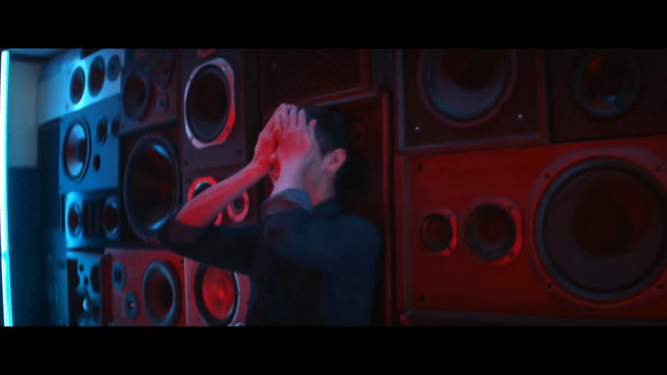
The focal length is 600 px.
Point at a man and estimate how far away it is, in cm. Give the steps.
Position in the image: (290, 228)
Opposite edges: (268, 122), (310, 324)
Size in pixels = sqrt((310 - 268)^2 + (324 - 122)^2) = 206 px
Physical size ≈ 51.9 cm
Distance = focal length * physical size / size in pixels = 600 * 51.9 / 206 = 151.2 cm
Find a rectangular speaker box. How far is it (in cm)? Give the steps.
Position in the image: (469, 98)
Opposite edges: (397, 101), (543, 96)
Size in pixels = sqrt((543 - 397)^2 + (101 - 96)^2) = 146 px
Physical size ≈ 33.3 cm
Distance = focal length * physical size / size in pixels = 600 * 33.3 / 146 = 136.8 cm
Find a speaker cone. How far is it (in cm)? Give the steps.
Position in the image: (150, 185)
Opposite edges: (146, 238), (155, 135)
Size in pixels = sqrt((155 - 146)^2 + (238 - 135)^2) = 103 px
Physical size ≈ 32.5 cm
Distance = focal length * physical size / size in pixels = 600 * 32.5 / 103 = 189.3 cm
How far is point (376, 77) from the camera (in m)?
1.449
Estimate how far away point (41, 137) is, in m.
2.008
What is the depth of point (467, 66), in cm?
139.0
